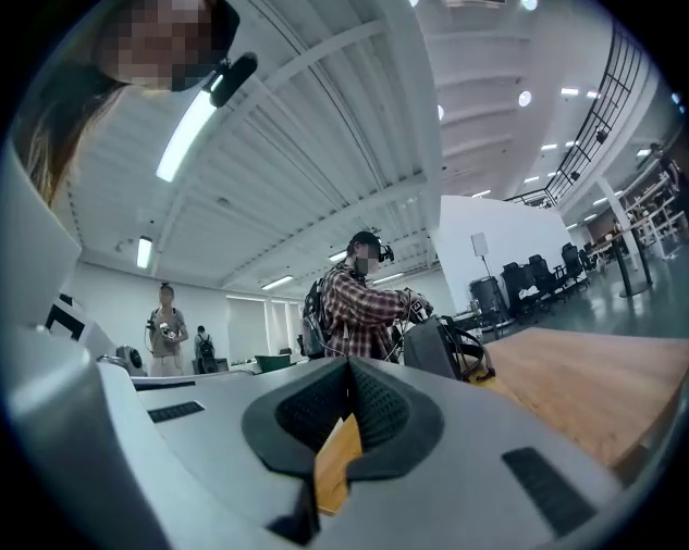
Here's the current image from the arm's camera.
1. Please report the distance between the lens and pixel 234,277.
Looks like 149.1 inches.
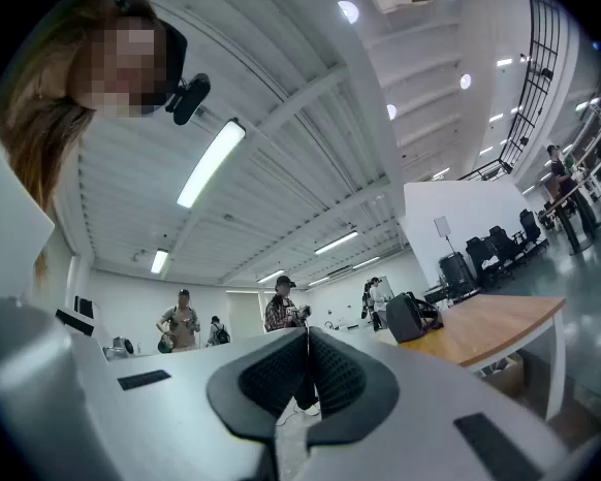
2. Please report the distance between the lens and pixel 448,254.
Looks like 103.7 inches.
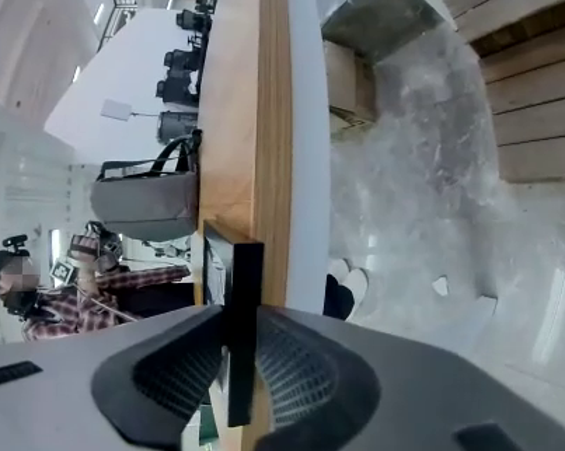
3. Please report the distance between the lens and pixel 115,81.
Looks like 92.2 inches.
